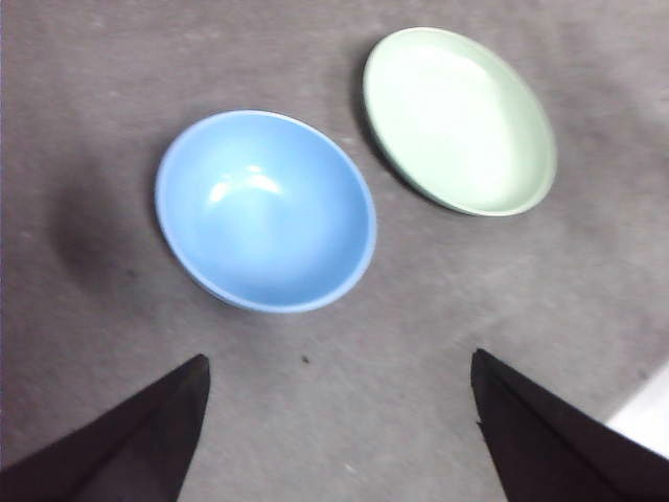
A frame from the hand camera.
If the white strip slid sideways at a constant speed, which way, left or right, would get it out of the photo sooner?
Right

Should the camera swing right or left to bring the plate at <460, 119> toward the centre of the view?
Right

